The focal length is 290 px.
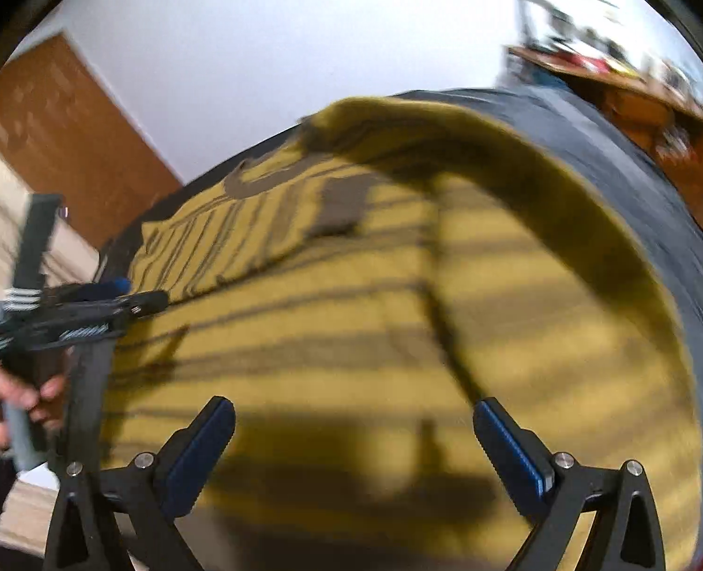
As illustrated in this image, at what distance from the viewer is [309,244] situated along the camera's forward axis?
0.888 feet

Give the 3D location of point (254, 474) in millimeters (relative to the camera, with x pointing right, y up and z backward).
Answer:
(-70, -134, -165)

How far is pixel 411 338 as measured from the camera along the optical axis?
0.191 m

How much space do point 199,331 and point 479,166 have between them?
311mm

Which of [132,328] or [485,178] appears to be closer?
[485,178]

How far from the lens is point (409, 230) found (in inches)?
9.42

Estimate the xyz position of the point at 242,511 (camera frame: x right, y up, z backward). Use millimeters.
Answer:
(-80, -162, -149)

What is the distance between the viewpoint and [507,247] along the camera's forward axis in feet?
0.581

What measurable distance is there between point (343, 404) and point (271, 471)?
7.2 centimetres

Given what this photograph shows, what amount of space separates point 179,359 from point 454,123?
0.346 m

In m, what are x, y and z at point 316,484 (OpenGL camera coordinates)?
(-0.022, -0.126, -0.150)

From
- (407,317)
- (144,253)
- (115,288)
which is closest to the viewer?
(407,317)

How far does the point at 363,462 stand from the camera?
15.1cm

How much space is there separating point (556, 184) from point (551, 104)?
34.1cm

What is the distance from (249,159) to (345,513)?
1.791 feet

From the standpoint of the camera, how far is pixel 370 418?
16.8cm

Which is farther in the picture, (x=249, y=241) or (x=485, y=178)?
(x=249, y=241)

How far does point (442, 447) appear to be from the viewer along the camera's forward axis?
142 mm

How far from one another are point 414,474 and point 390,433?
0.031m

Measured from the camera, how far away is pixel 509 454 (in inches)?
2.77

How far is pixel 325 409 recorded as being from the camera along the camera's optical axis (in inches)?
7.16

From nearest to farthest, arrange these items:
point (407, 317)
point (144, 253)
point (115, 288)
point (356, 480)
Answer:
point (356, 480)
point (407, 317)
point (115, 288)
point (144, 253)

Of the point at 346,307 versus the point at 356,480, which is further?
the point at 346,307
